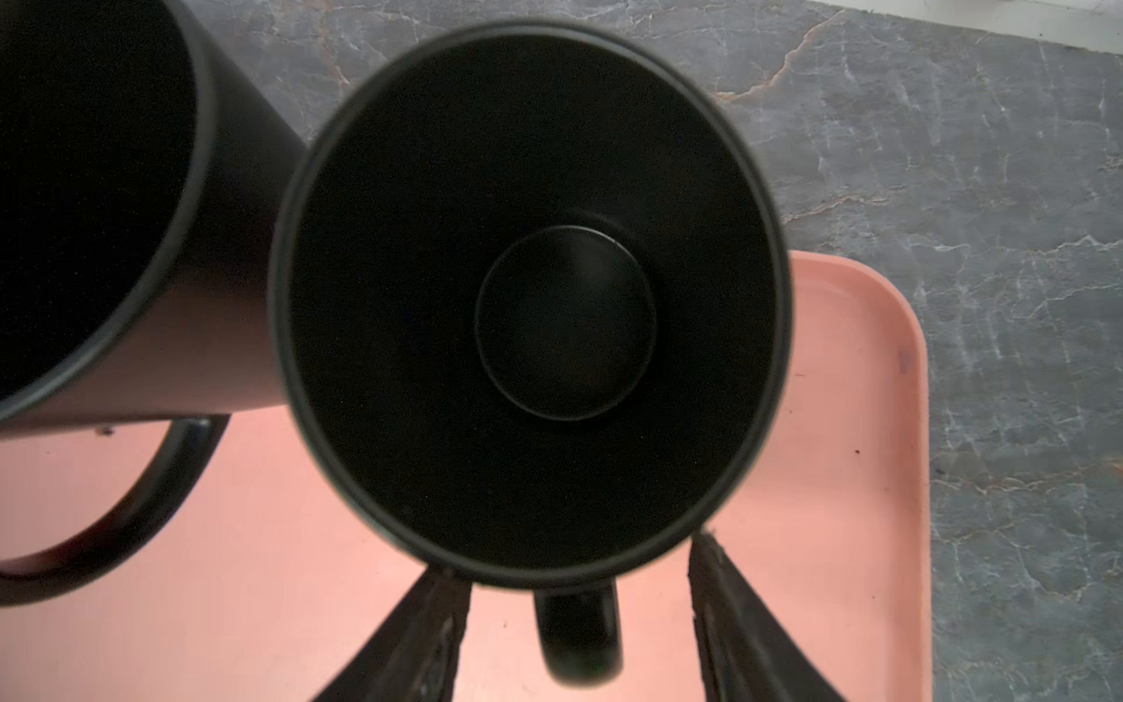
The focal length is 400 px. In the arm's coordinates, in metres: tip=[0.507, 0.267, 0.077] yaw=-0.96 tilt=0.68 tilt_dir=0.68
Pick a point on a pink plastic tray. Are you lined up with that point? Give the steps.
Pink plastic tray: pixel (259, 591)
Where the gripper would land if it went straight down: (580, 513)
Gap right in the image ≈ -0.120 m
Gap up in the image ≈ -0.026 m
Image right, in the arm's axes = (cos(yaw), sin(yaw)) = (cos(-0.96), sin(-0.96)) = (0.574, -0.819)
Image up, in the arm's axes = (-sin(yaw), cos(yaw)) = (0.819, 0.574)
Move = gap right × image right + gap up × image up = -0.120 × (0.574, -0.819) + (-0.026) × (0.819, 0.574) = (-0.090, 0.083) m
New position = tip + move = (0.507, 0.267) + (-0.090, 0.083) = (0.417, 0.350) m
Length of the move = √((-0.090)² + 0.083²) = 0.122 m
Lined up (within 0.02 m)? 0.122 ≥ 0.02, so no
